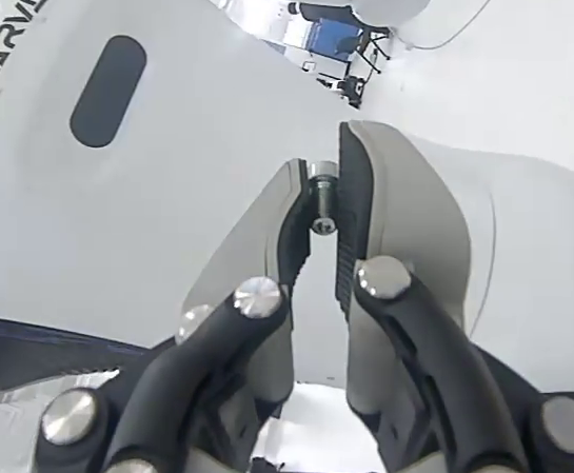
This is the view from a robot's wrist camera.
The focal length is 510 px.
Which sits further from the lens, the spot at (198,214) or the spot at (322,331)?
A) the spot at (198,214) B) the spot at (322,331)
B
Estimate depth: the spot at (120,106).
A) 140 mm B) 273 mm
B
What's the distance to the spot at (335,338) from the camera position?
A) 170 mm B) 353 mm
B
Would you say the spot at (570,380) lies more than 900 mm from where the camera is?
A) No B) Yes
A
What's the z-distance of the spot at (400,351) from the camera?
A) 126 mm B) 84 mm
B
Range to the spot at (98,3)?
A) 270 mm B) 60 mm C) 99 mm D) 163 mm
A
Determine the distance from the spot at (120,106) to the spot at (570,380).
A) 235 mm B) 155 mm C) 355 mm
C
